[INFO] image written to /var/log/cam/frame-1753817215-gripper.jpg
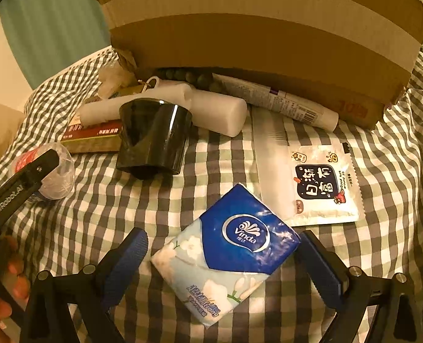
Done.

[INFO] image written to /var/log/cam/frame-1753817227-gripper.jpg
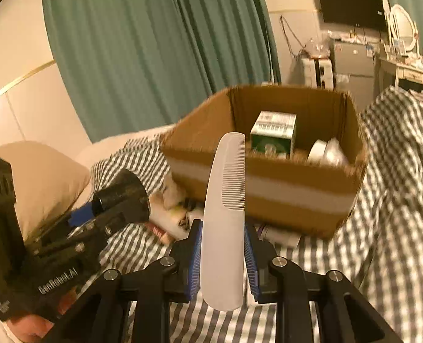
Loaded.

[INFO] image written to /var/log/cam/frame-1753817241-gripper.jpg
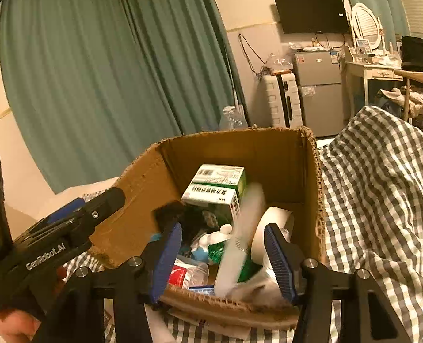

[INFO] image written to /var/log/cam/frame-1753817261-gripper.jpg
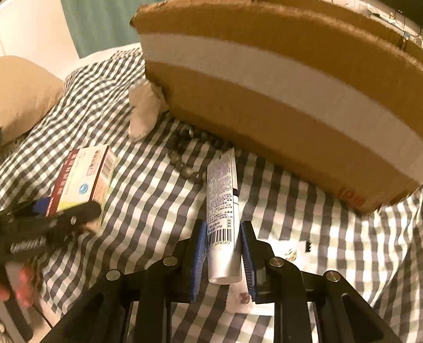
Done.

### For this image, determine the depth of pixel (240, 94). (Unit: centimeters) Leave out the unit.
12

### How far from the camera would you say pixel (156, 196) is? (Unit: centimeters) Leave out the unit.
19

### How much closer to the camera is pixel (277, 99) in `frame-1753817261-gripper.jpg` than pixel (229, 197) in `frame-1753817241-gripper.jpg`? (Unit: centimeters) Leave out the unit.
15

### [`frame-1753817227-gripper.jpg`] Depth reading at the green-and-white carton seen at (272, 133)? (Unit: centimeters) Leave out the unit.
31

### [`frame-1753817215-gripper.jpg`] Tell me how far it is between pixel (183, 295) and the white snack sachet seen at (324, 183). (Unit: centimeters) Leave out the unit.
11

